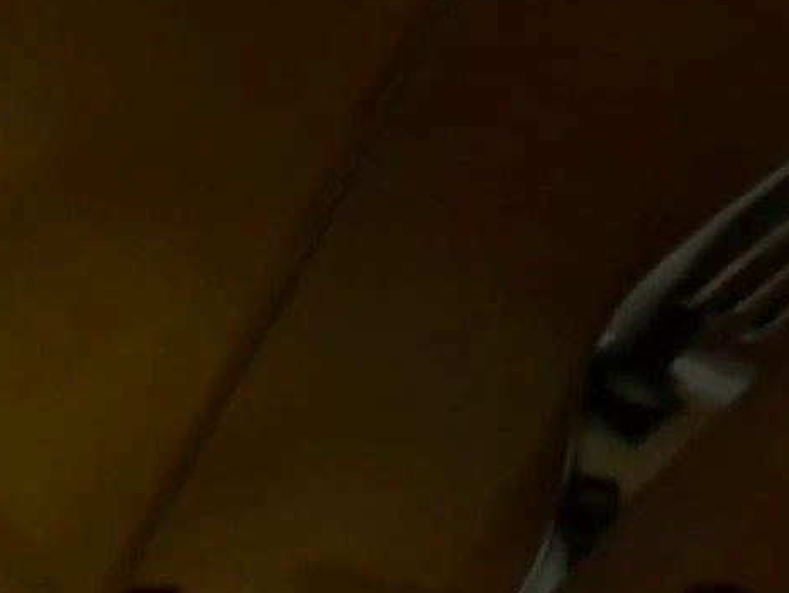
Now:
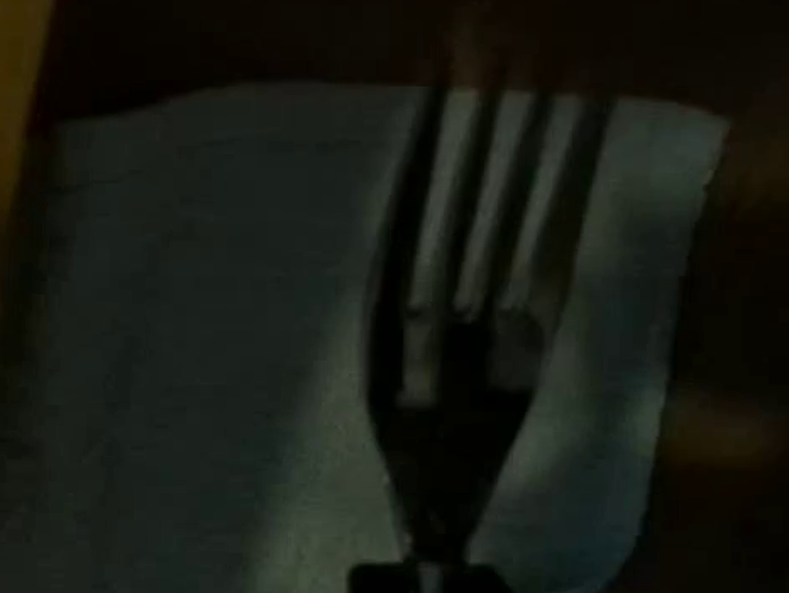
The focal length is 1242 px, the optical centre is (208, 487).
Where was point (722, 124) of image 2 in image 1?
out of view
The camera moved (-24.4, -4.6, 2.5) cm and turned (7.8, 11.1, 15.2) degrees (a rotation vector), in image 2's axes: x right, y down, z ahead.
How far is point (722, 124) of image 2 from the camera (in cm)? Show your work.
Same point in image 1: out of view, so can't triangulate
Depth by eye ≈ 32.6 cm
